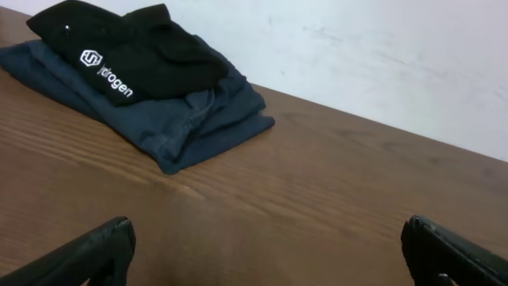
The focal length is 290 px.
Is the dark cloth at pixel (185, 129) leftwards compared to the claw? Yes
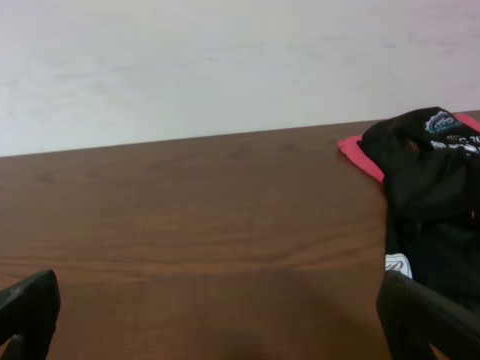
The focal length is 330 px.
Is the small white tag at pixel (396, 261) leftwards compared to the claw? No
